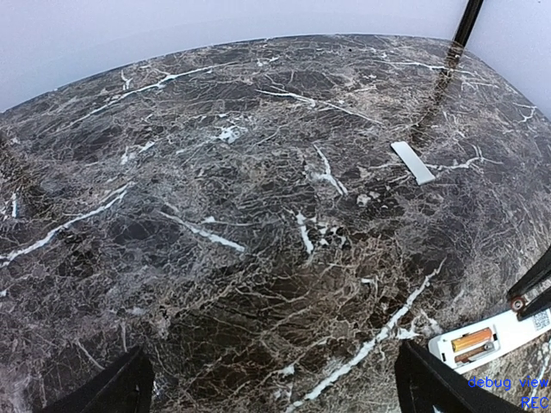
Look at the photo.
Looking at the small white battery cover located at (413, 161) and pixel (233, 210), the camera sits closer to pixel (233, 210).
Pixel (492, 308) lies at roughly 210 mm from the camera.
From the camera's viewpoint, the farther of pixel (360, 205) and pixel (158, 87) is pixel (158, 87).
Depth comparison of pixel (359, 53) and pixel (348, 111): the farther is pixel (359, 53).
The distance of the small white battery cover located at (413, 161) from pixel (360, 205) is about 98 mm.
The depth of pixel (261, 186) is 277 mm.
